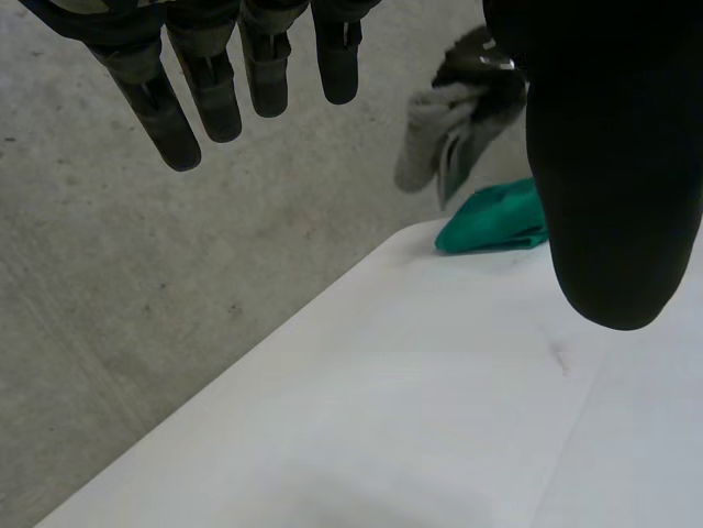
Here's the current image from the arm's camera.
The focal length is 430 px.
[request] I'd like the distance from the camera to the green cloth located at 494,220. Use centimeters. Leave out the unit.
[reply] 57.8
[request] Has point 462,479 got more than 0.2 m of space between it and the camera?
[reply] Yes.
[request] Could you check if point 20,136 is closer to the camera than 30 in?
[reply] Yes.
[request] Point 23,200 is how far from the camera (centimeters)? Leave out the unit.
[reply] 54.6
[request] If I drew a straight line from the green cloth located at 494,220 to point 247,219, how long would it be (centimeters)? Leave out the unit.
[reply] 41.0
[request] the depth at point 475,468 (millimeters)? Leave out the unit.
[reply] 301
